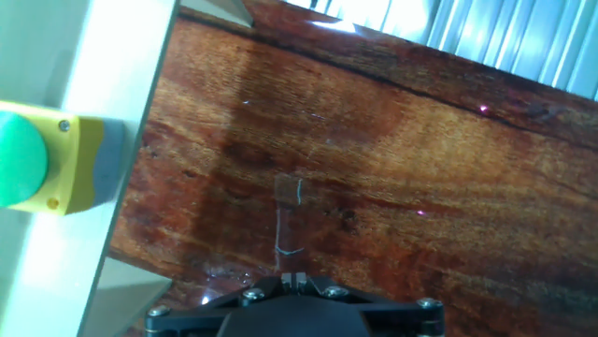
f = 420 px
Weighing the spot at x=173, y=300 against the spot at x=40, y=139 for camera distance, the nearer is the spot at x=40, y=139.
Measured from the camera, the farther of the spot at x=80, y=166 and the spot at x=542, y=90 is the spot at x=542, y=90.
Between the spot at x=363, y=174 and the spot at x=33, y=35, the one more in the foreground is the spot at x=33, y=35.
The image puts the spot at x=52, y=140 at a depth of 27 centimetres.
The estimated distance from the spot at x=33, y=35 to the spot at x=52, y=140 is 12 centimetres.
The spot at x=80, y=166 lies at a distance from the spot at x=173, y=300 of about 39 centimetres.
